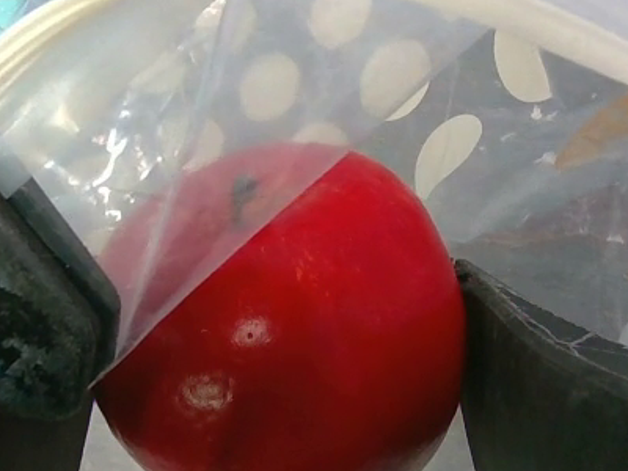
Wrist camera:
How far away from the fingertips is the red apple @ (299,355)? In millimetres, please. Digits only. 55
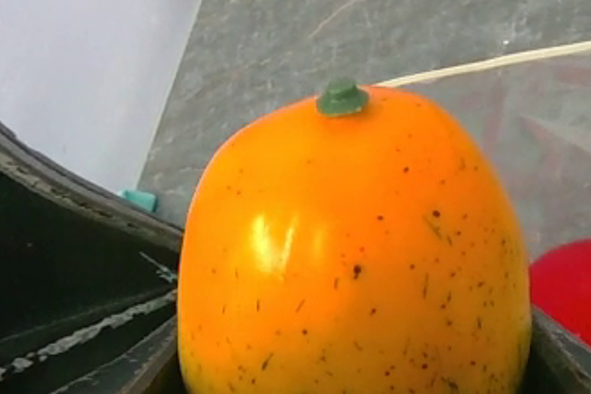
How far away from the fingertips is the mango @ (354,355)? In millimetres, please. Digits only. 59
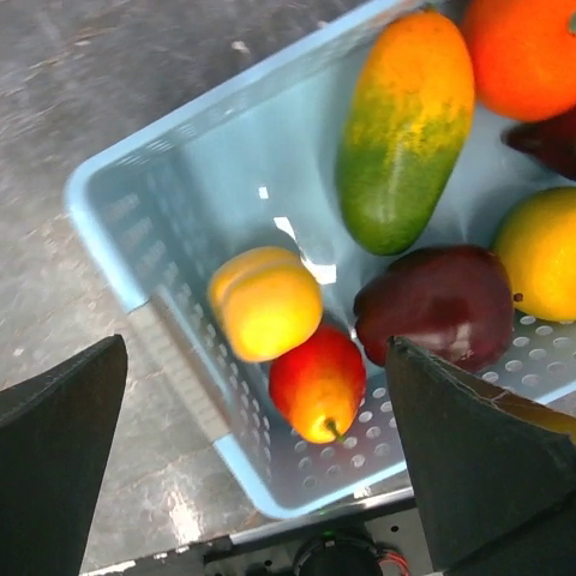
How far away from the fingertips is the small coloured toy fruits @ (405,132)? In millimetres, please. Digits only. 133
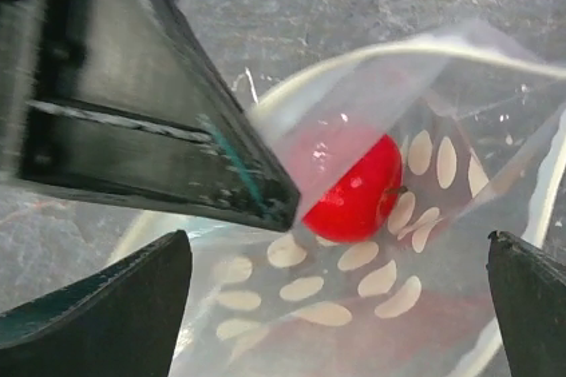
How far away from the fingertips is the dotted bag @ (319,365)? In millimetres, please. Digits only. 240
